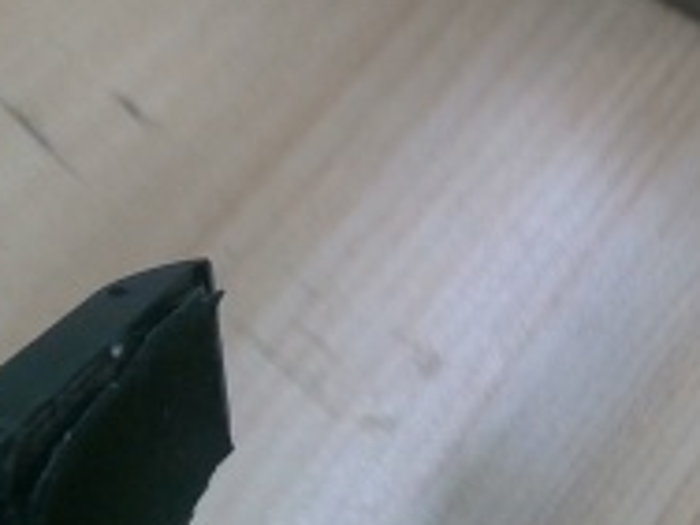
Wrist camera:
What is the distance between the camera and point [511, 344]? about 17 centimetres
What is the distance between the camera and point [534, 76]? about 19 centimetres
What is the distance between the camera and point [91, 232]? about 20 centimetres
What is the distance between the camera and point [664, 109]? about 17 centimetres
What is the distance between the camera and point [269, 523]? about 17 centimetres
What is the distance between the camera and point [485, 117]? about 19 centimetres
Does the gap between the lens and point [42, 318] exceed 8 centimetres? yes
